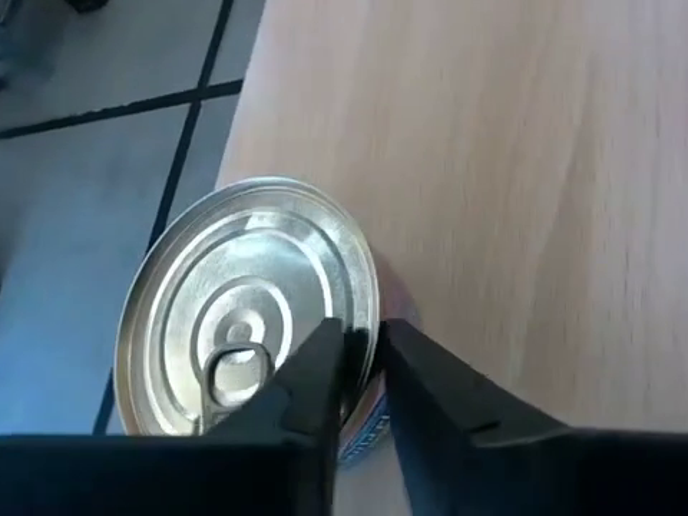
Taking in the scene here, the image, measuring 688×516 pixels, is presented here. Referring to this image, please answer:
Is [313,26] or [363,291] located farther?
[313,26]

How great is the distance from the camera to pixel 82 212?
194.9 cm

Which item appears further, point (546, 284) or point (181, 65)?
point (181, 65)

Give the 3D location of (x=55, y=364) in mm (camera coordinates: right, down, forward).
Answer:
(-1130, 418, 1751)

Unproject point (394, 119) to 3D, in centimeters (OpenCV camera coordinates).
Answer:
(1.7, -4.8, 16.1)

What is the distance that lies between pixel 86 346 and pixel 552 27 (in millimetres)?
1916

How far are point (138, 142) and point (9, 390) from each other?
1.156 metres

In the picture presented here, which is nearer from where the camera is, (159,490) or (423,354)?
(159,490)

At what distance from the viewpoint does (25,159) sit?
7.543 ft

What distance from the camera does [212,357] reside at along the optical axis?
0.378 ft

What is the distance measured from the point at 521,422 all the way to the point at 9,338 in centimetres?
240.9

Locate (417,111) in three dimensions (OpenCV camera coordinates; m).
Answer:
(0.025, -0.049, 0.158)

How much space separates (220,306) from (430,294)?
6.1cm

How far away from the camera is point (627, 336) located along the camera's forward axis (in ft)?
0.376

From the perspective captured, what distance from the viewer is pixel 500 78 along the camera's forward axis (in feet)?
0.485

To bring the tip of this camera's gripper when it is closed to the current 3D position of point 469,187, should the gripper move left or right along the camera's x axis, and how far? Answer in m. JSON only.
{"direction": "right", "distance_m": 0.032}

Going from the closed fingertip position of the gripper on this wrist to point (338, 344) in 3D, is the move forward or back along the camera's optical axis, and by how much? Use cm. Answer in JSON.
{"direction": "back", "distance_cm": 2.0}

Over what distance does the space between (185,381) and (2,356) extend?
7.677ft

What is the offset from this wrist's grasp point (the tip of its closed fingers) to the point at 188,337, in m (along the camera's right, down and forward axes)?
(-0.048, 0.002, 0.016)

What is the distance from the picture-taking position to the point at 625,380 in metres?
0.113

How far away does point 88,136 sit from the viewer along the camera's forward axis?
2098 mm

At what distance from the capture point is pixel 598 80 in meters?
0.134

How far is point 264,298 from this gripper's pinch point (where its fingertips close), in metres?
0.030

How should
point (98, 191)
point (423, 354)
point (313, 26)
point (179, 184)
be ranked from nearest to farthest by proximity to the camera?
point (423, 354), point (313, 26), point (179, 184), point (98, 191)

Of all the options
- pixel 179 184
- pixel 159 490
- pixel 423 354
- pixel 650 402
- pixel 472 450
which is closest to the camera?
pixel 159 490

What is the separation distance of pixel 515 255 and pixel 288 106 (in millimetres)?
106

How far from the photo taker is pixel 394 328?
0.099m
